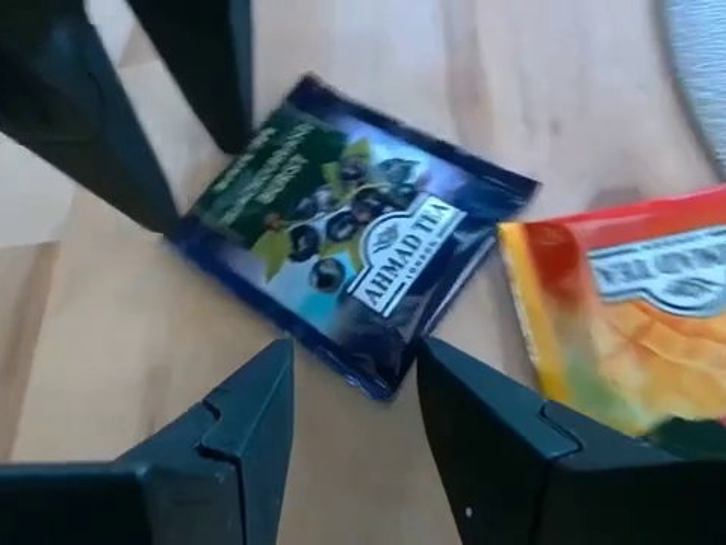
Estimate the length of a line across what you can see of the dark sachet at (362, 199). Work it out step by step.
Real size ≈ 5.6 cm
Opposite edges: (276, 322), (412, 129)
Size in the image = sqrt((412 - 276)^2 + (322 - 129)^2) = 236 px
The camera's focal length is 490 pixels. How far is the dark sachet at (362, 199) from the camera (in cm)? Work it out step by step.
Depth = focal length * real size / size in the image = 490 * 5.6 / 236 = 11.6 cm
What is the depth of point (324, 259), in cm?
10.9
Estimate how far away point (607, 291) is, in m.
0.09
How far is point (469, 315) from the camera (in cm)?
10.0
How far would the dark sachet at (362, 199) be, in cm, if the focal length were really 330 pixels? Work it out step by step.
Depth = focal length * real size / size in the image = 330 * 5.6 / 236 = 7.8 cm
